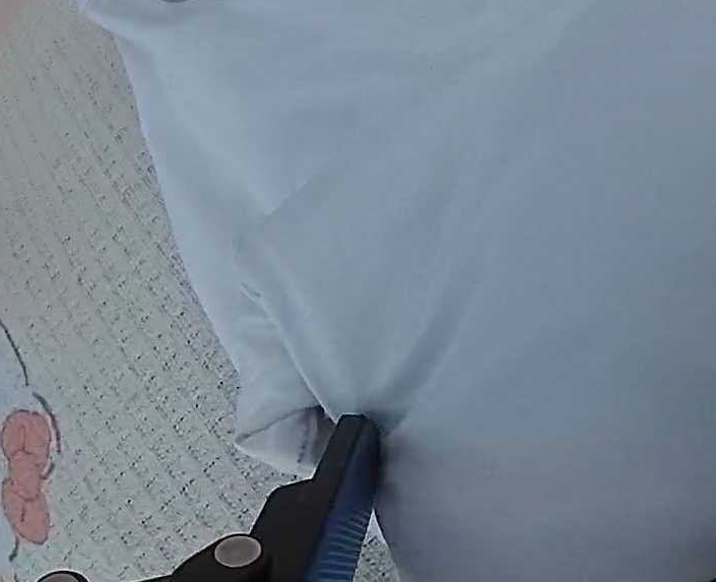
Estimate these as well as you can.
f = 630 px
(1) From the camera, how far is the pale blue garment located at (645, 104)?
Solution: 0.098 m
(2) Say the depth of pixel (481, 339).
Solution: 0.105 m
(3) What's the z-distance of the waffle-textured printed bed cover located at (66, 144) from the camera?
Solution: 0.180 m
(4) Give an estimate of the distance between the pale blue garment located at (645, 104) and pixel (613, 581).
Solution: 0.079 m
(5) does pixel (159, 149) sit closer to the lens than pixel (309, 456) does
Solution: nope
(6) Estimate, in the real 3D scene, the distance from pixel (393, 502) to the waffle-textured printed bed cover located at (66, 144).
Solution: 0.147 m
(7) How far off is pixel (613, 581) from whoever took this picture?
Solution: 0.078 m
